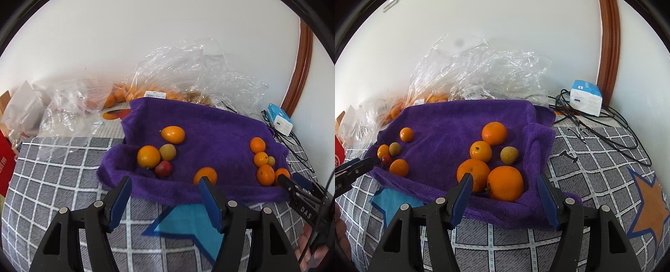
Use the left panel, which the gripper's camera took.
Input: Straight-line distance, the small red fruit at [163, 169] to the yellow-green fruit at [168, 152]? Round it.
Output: Best guess: 3 centimeters.
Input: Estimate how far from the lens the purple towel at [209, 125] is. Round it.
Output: Estimated at 29 centimeters.
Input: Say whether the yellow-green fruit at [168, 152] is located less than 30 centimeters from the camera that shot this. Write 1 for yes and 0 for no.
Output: 1
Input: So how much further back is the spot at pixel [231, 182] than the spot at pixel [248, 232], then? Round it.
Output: The gap is 6 centimeters.
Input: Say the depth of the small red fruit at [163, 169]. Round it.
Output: About 17 centimeters from the camera.
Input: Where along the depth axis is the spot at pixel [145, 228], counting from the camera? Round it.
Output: It's 13 centimeters away.
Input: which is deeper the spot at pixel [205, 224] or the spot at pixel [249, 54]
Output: The farther one is the spot at pixel [249, 54].
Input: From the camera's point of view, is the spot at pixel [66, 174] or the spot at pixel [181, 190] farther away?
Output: My answer is the spot at pixel [66, 174].
